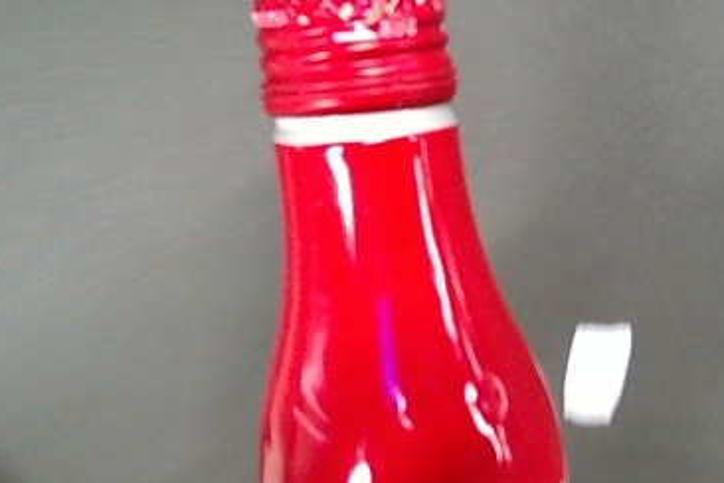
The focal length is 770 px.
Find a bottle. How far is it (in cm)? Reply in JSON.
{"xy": [414, 464], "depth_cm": 10.6}
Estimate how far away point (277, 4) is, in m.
0.102
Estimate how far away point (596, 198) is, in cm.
21.3
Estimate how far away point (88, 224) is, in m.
0.218
